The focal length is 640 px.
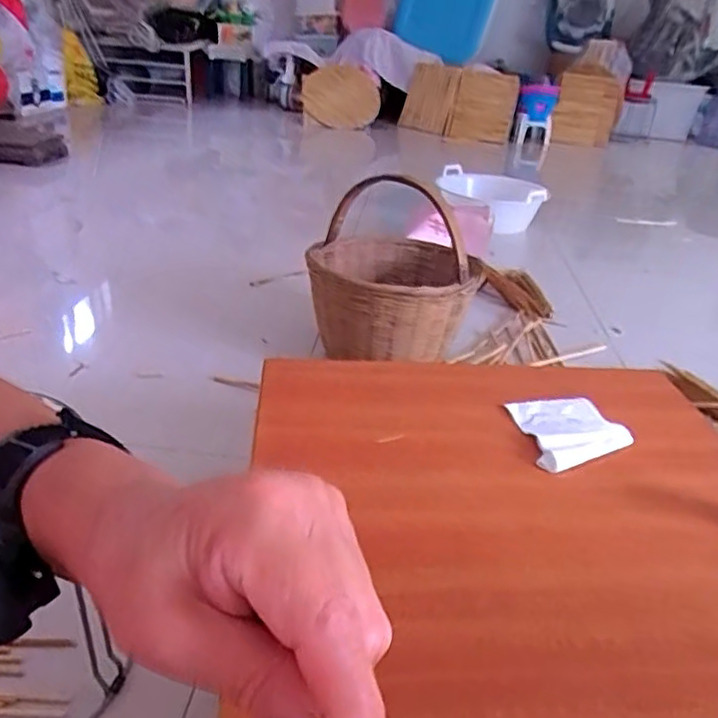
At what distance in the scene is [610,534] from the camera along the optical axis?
2.609 feet

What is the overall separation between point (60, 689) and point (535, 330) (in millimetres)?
1551

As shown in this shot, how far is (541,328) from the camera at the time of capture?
1.967 m

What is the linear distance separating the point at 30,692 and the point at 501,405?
754mm

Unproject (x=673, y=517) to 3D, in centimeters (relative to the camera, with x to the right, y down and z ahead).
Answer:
(40.2, 20.3, 81.8)

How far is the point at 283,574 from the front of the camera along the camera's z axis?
17.2 cm

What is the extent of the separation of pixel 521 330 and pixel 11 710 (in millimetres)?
1597

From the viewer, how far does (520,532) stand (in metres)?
0.790

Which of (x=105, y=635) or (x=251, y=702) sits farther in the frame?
(x=105, y=635)

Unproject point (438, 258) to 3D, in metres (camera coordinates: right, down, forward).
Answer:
(0.228, -0.288, 1.836)

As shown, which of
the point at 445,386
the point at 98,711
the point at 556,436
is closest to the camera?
the point at 98,711

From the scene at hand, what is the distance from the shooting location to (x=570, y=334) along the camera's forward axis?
213.0cm

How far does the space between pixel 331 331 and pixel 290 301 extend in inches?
30.35

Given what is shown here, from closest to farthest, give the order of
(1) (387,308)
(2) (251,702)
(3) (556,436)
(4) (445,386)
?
1. (2) (251,702)
2. (3) (556,436)
3. (4) (445,386)
4. (1) (387,308)

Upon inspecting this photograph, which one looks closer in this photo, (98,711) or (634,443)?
(98,711)

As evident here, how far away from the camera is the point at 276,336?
242.0cm

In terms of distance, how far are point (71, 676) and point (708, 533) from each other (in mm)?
825

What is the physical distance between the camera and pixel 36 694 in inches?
31.10

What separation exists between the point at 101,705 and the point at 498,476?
0.577 metres

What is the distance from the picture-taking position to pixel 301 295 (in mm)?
2327

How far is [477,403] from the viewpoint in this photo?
3.372 ft

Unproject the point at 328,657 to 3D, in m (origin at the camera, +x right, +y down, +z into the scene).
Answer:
(-0.008, 0.076, 0.164)

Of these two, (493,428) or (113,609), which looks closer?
(113,609)
